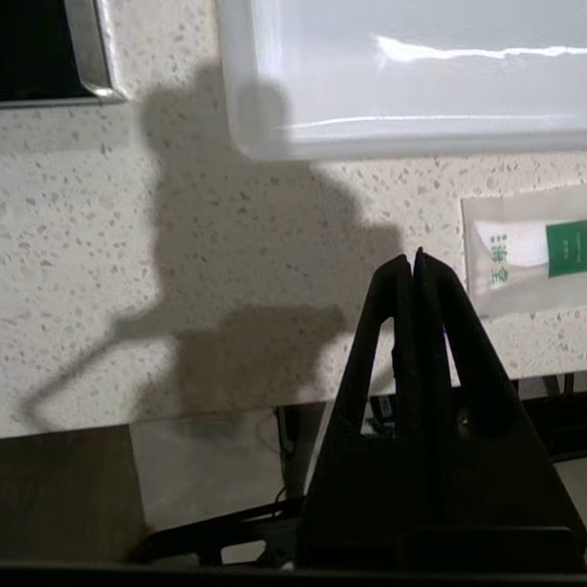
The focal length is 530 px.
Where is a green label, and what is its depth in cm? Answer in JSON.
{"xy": [569, 237], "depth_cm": 28.7}
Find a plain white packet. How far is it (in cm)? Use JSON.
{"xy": [515, 288], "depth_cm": 28.8}
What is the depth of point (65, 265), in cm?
25.2
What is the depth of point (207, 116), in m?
0.247
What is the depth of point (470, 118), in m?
0.395
